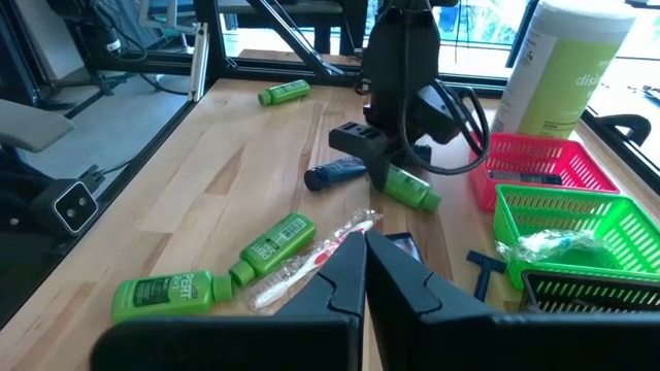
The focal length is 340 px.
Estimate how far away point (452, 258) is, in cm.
36.4
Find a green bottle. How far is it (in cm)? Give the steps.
Position in the image: (281, 242)
Edge pixels: (233, 278), (309, 220)
Span in the image = sqrt((309 - 233)**2 + (278 - 220)**2) = 96 px
Actual span ~ 9.7 cm
Distance from the camera = focal length * actual span / span in the image = 340 * 9.7 / 96 = 34.4 cm
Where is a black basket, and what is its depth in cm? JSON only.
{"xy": [564, 293], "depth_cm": 29.6}
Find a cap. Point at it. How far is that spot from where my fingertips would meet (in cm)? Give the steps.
Where the fingertips would meet: at (368, 241), depth ~ 10.9 cm
Cap: at (223, 284), depth ~ 30.2 cm
Ahead = object depth - fingertip depth = 30.2 - 10.9 = 19.3 cm
Right of the fingertips ~ -11.3 cm
Down from the fingertips ~ 7.2 cm
Distance = sqrt(ahead**2 + right**2 + down**2) = sqrt(19.3**2 + (-11.3)**2 + 7.2**2) = 23.5 cm
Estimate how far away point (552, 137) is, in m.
0.460
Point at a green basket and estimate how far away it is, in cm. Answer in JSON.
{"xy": [534, 209], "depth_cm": 38.6}
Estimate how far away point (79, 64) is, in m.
2.544
